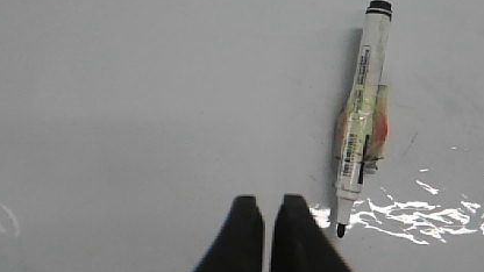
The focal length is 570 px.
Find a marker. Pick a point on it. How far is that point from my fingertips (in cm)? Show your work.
Where the fingertips would meet: pixel (267, 237), depth ≈ 11.6 cm
Marker: pixel (363, 97), depth ≈ 32.5 cm
Ahead = object depth - fingertip depth = 32.5 - 11.6 = 20.9 cm
Right of the fingertips ≈ 5.4 cm
Down from the fingertips ≈ -2.0 cm
Straight-line distance = √(ahead² + right² + down²) = √(20.9² + 5.4² + (-2.0)²) = 21.7 cm
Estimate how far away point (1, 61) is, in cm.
35.0
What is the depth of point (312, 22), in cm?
35.9
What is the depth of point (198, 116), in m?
0.35
